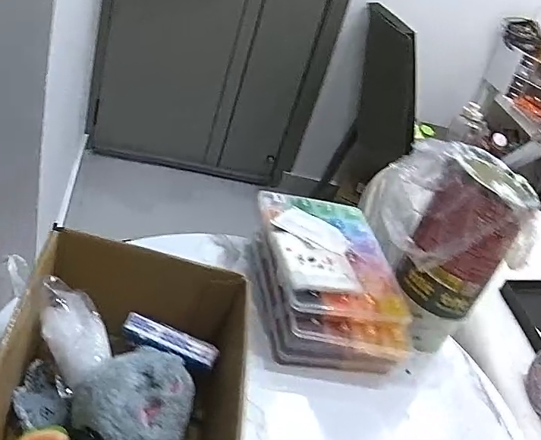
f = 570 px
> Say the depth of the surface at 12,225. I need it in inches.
44
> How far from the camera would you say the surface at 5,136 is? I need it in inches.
40
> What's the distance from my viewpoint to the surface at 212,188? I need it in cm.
209
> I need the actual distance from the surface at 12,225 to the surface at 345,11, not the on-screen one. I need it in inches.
52
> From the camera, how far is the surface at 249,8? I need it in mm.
1840
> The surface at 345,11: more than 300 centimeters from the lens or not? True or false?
false
